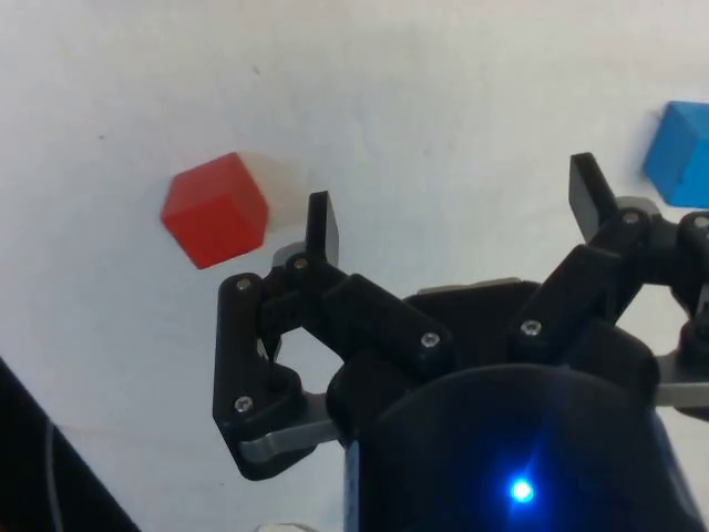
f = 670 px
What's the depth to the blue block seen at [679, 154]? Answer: 0.417 metres
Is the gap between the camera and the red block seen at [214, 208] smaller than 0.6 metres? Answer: Yes
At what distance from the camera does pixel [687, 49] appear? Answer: 0.409 metres
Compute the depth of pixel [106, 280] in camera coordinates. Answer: 0.524 metres
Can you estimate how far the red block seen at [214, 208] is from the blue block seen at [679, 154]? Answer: 0.289 metres
